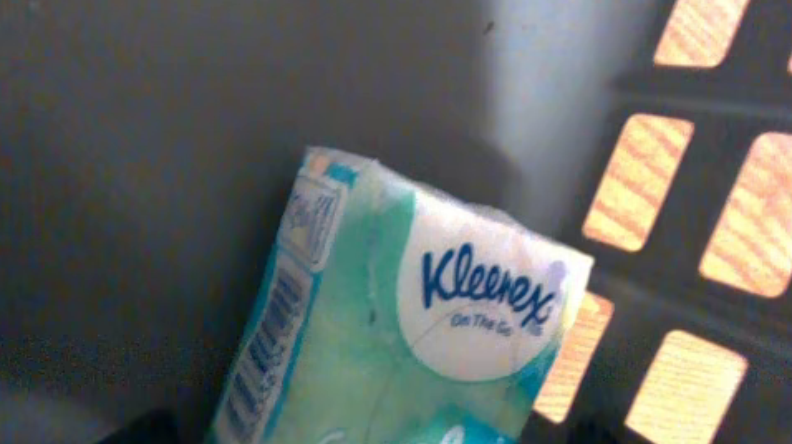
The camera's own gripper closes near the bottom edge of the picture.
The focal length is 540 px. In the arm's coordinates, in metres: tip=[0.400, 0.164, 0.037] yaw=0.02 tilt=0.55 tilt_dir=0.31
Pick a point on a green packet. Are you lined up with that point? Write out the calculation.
Green packet: pixel (413, 317)
Going straight down, the gripper lands at: (361, 439)
Error right in the picture ≈ 0.003 m
Error up in the picture ≈ 0.028 m
Picture right, in the arm's axes = (cos(yaw), sin(yaw)) = (cos(0.02), sin(0.02)) = (1.000, 0.020)
Picture up, in the arm's axes = (-sin(yaw), cos(yaw)) = (-0.020, 1.000)
Move = error right · picture right + error up · picture up = 0.003 · (1.000, 0.020) + 0.028 · (-0.020, 1.000) = (0.002, 0.028) m
Goal = tip + move = (0.400, 0.164) + (0.002, 0.028) = (0.402, 0.192) m
Distance to move = √(0.002² + 0.028²) = 0.028 m
Lined up (within 0.02 m)? 0.028 ≥ 0.02, so no
